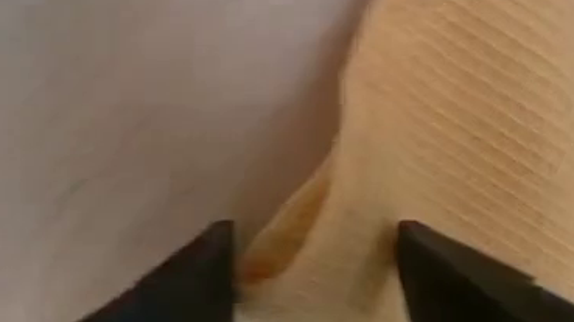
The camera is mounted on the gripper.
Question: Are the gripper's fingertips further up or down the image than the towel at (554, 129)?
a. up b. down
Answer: b.

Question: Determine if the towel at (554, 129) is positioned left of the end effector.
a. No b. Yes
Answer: a.

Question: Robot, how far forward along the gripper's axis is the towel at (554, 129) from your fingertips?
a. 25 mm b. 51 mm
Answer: a.

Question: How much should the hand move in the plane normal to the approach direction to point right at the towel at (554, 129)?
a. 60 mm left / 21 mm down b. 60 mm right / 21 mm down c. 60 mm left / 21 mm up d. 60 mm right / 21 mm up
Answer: d.

